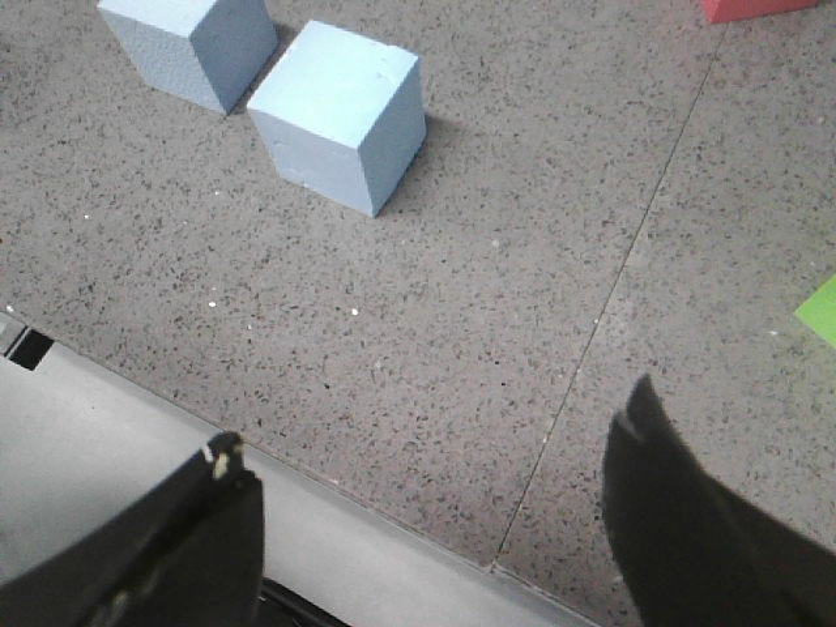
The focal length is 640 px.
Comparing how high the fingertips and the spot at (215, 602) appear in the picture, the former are higher.
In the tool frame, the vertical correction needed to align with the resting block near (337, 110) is 2in up.
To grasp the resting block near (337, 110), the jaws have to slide left.
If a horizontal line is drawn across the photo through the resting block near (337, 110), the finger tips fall below it.
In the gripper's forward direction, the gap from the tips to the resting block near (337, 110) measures 8in.
